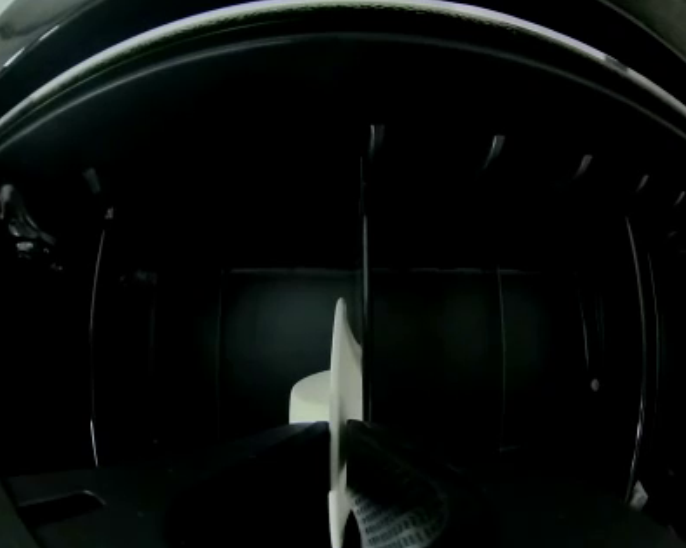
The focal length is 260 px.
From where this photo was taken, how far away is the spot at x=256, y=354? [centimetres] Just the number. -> 36.4
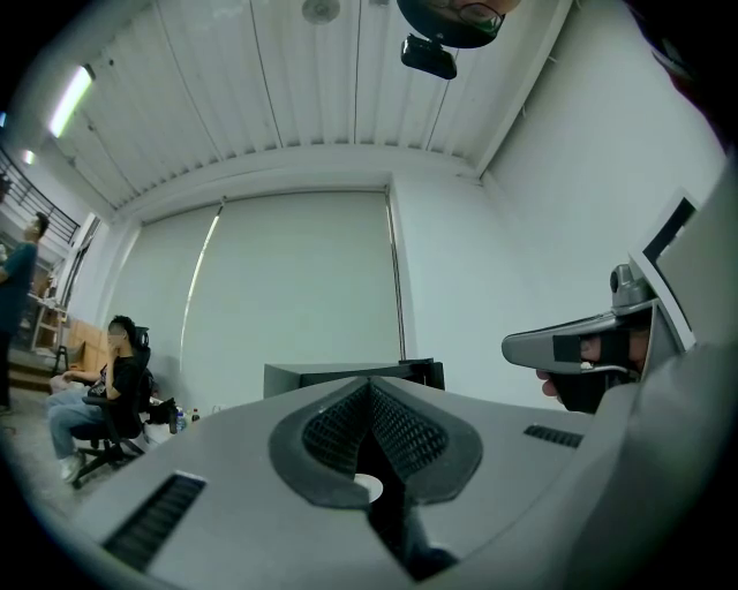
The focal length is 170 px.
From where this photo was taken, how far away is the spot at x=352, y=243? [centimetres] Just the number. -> 162.1
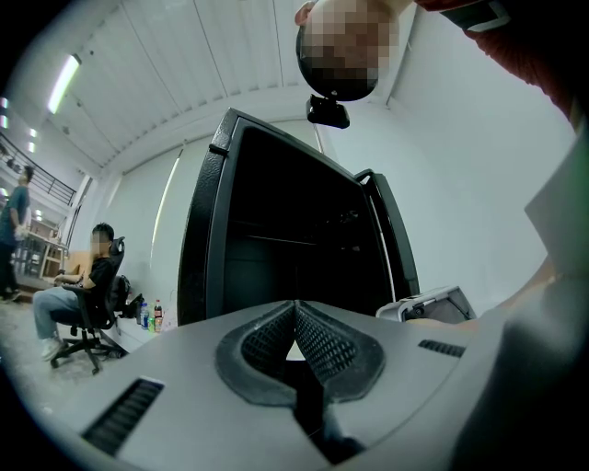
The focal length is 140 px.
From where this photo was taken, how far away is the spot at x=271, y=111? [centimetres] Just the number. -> 157.7
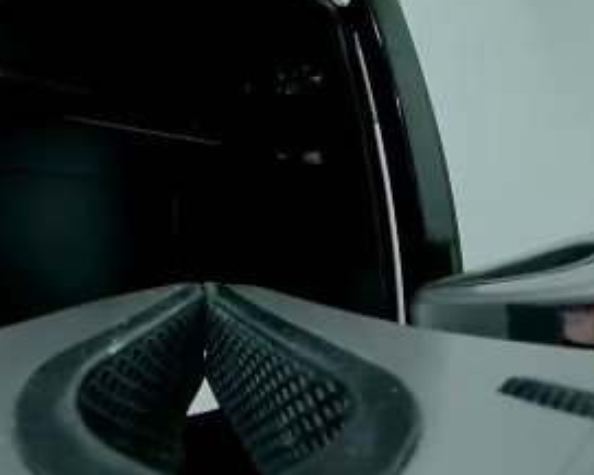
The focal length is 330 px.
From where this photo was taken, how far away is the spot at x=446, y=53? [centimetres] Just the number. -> 106.6
